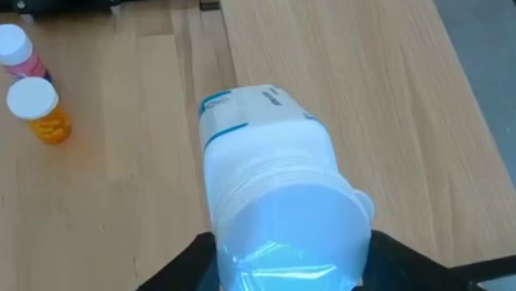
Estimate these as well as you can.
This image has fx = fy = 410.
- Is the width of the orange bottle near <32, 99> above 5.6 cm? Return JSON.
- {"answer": false}
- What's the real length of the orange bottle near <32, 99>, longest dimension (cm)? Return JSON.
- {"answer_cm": 7.3}
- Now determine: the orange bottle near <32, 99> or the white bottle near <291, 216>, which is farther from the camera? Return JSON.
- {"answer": "orange bottle"}
